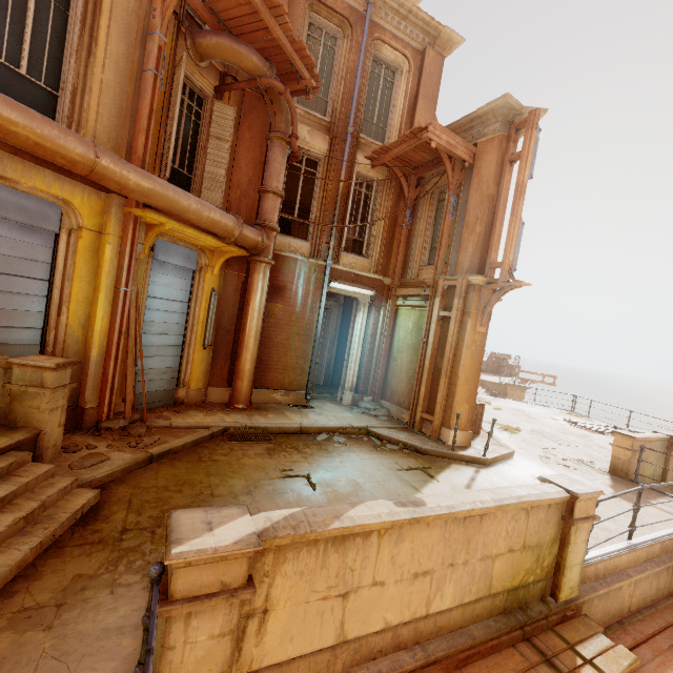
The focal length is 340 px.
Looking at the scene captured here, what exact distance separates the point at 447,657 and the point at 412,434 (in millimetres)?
5957

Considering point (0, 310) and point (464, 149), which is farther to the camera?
point (464, 149)

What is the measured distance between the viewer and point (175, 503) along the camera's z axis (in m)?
4.75

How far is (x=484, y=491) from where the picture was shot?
4.02 metres

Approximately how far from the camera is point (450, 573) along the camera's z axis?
11.8 feet

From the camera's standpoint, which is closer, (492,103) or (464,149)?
(492,103)

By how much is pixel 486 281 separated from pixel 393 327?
3548 millimetres

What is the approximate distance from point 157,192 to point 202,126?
3.74 m

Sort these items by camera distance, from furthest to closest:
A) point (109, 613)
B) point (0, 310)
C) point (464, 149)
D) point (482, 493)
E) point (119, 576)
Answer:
point (464, 149), point (0, 310), point (482, 493), point (119, 576), point (109, 613)

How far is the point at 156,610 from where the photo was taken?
7.16 feet

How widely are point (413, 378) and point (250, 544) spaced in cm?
862

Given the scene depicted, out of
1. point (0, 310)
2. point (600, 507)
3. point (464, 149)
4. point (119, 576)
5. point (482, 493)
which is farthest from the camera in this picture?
point (464, 149)

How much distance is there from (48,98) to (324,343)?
10.1m

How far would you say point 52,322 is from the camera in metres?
5.84

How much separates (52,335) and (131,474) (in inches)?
112

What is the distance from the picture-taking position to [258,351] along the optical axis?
9.65 meters

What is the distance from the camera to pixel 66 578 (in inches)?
128

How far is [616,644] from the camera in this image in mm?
4805

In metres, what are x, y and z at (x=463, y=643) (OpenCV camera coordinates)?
(1.36, 3.29, 3.61)

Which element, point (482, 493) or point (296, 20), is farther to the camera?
point (296, 20)

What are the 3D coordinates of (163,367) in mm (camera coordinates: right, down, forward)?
(-4201, 753, 8172)

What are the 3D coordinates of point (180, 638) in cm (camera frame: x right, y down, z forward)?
(-107, 208, 231)

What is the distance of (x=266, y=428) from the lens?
8.00 metres
